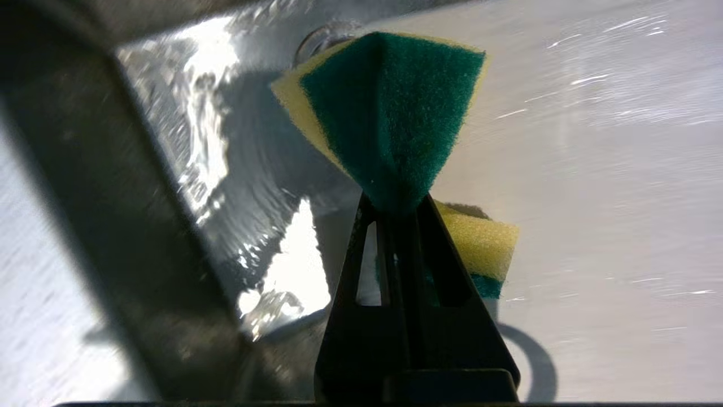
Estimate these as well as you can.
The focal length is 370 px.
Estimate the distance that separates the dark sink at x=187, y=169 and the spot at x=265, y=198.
96 mm
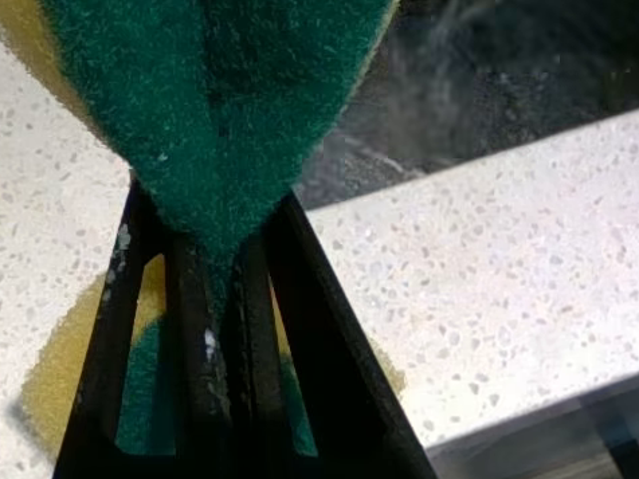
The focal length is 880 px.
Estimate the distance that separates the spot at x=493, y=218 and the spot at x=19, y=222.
185 mm
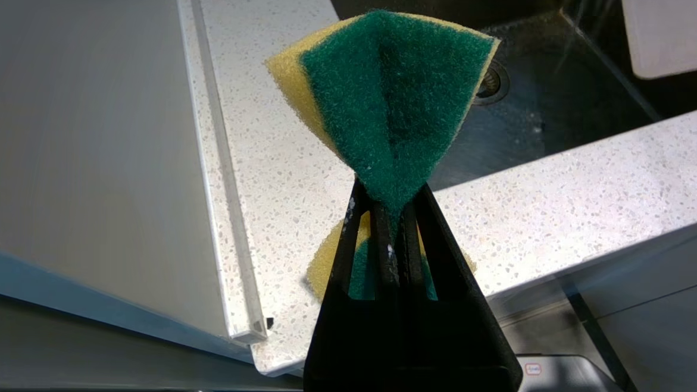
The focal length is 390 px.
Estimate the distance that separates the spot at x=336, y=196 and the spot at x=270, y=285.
96 mm
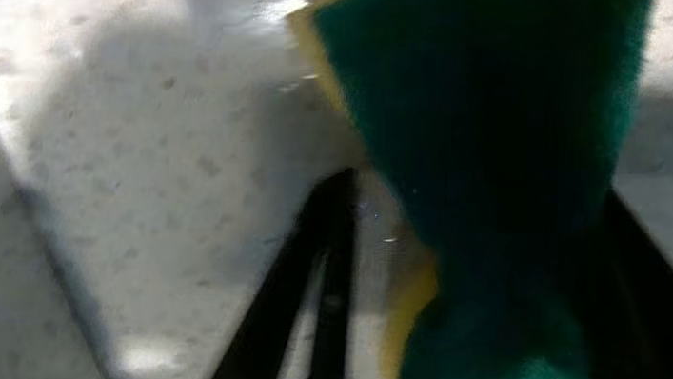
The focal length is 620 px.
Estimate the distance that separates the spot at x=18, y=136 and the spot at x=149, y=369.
65 mm
